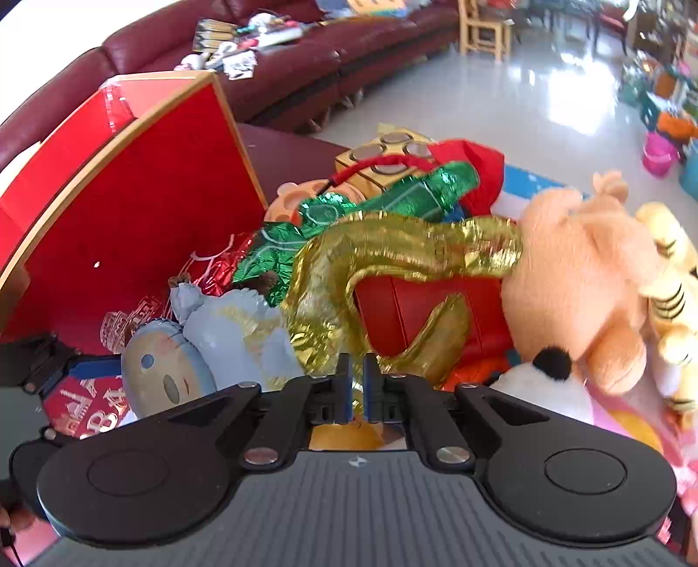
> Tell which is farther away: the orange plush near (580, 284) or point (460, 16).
point (460, 16)
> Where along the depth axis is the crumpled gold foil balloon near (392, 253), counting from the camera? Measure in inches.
5.8 inches
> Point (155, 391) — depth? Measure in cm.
15.0 centimetres
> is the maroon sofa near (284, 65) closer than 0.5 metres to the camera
no
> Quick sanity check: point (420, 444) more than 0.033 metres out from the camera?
yes
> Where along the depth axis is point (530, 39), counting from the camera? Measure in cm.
216.2 centimetres
